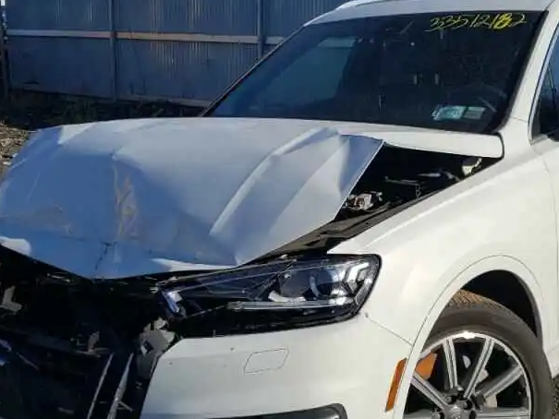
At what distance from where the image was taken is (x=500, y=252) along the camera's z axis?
308cm

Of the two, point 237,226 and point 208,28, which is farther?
point 208,28

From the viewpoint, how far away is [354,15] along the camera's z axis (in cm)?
460

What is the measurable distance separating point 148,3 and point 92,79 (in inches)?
77.9

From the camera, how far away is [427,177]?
333 cm

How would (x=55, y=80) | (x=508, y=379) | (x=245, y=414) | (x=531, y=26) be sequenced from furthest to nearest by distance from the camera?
(x=55, y=80), (x=531, y=26), (x=508, y=379), (x=245, y=414)

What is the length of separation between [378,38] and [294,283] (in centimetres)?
196

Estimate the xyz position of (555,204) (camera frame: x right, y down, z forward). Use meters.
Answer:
(1.02, -0.02, 3.41)

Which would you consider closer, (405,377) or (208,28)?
(405,377)

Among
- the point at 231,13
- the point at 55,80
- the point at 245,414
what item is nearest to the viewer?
the point at 245,414

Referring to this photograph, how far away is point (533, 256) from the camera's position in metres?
3.26

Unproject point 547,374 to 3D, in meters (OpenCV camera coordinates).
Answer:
(0.93, 0.57, 3.20)

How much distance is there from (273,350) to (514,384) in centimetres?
98

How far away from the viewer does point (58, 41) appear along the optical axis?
1690 centimetres

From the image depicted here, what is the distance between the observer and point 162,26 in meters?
15.0

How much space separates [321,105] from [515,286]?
51.0 inches

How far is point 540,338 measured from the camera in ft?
11.0

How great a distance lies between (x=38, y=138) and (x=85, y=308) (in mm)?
1199

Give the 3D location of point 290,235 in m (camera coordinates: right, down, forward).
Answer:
(0.03, 0.08, 2.79)

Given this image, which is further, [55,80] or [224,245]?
[55,80]

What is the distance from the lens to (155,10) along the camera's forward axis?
15.1 metres

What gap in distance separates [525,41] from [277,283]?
5.78ft

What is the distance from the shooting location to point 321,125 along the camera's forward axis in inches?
141
